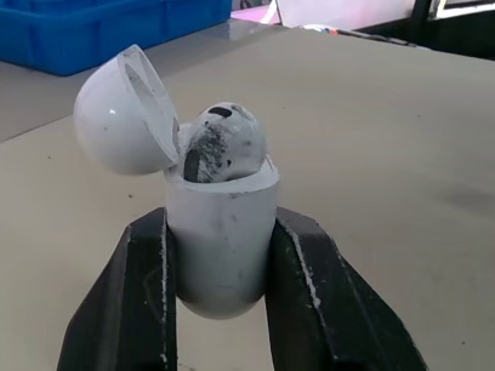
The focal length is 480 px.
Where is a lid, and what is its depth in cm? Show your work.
Pixel: (125, 123)
Opposite edges: (96, 71), (156, 171)
Size in pixels = √((156 − 96)² + (171 − 71)²) = 117 px
Physical size ≈ 1.9 cm
Depth = focal length × physical size ÷ size in pixels = 480 × 1.9 ÷ 117 = 7.8 cm
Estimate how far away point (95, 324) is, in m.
0.07
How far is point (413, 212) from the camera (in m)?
0.26
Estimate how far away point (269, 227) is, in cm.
8.3
